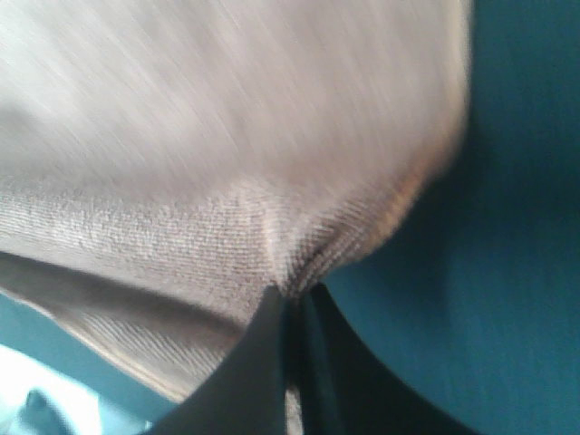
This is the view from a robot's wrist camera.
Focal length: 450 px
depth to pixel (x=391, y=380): 0.075 m
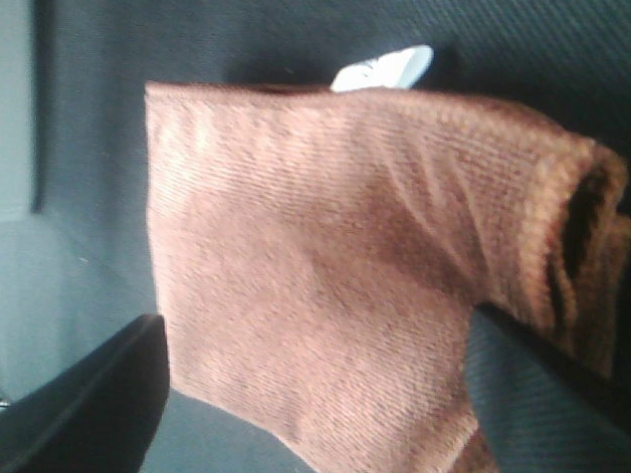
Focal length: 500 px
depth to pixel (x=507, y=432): 0.103 m
